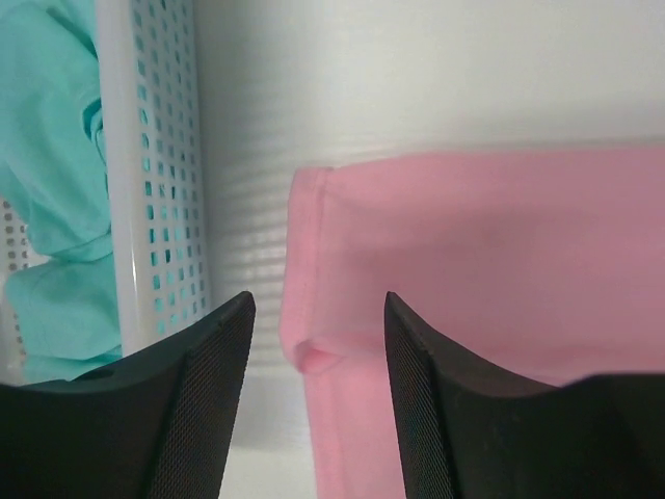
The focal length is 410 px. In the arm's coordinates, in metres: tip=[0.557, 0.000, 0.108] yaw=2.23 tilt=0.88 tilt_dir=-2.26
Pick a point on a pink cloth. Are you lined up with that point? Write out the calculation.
Pink cloth: at (527, 254)
Spot straight below the gripper: (363, 276)
Gap right in the image ≈ 0.087 m
Gap up in the image ≈ 0.014 m
Image right, in the arm's axes = (cos(yaw), sin(yaw)) = (cos(2.23), sin(2.23)) = (-0.612, 0.790)
Image up, in the arm's axes = (-sin(yaw), cos(yaw)) = (-0.790, -0.612)
Move = gap right * image right + gap up * image up = 0.087 * (-0.612, 0.790) + 0.014 * (-0.790, -0.612) = (-0.064, 0.060) m
Target = tip + move = (0.557, 0.000) + (-0.064, 0.060) = (0.493, 0.060) m
Distance to move = sqrt((-0.064)^2 + 0.060^2) = 0.088 m
Lined up (within 0.02 m)? 0.088 >= 0.02, so no
